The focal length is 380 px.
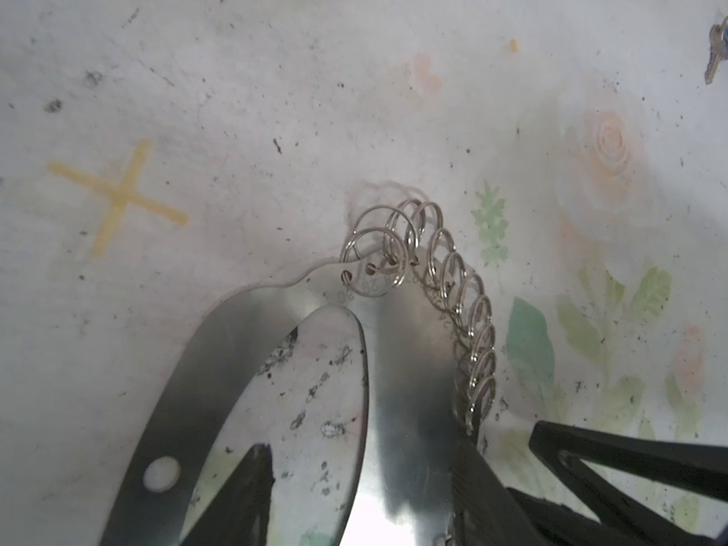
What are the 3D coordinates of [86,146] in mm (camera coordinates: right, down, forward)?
(-73, -31, 98)

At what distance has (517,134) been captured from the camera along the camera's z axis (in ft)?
0.587

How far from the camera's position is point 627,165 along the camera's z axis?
0.742 feet

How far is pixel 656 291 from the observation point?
0.239 metres

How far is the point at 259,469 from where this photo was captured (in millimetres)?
86

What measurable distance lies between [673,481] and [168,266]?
162 millimetres

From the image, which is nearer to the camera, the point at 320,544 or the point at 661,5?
the point at 320,544

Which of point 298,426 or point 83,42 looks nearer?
point 83,42

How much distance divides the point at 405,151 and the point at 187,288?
0.091m

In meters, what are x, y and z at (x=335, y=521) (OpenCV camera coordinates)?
(-0.010, 0.078, 0.133)

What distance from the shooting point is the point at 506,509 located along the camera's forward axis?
73 mm

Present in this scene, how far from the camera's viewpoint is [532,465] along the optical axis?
0.180 meters

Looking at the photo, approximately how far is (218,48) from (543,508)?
16.8cm

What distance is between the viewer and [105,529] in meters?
0.101

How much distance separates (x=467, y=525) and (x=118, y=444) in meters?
0.090

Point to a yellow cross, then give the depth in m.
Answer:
(117,195), 0.102 m

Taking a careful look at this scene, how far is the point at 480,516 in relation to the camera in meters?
0.076

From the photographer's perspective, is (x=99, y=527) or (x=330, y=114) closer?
(x=99, y=527)
